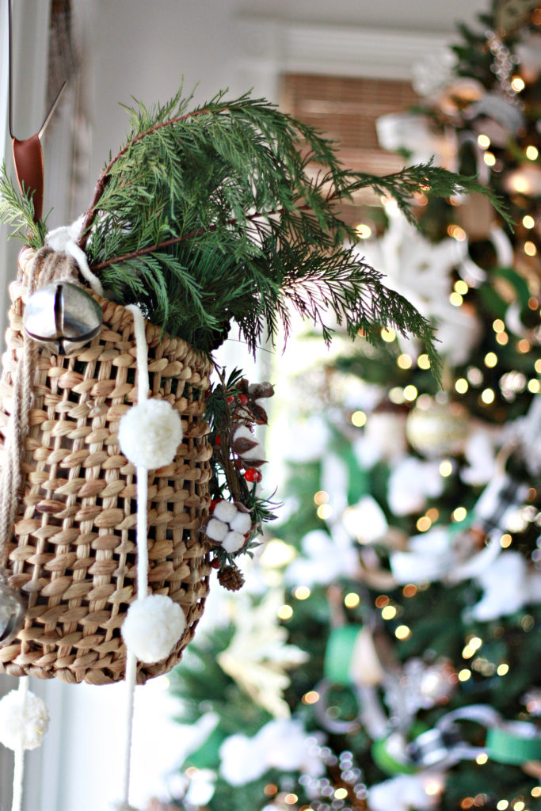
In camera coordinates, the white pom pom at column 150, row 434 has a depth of 0.820 m.
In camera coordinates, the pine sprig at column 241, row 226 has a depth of 0.853 m.
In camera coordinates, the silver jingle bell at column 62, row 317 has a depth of 0.799 m.
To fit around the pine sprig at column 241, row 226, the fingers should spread 0.215 m.
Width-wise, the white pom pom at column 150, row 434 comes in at 0.051 m.
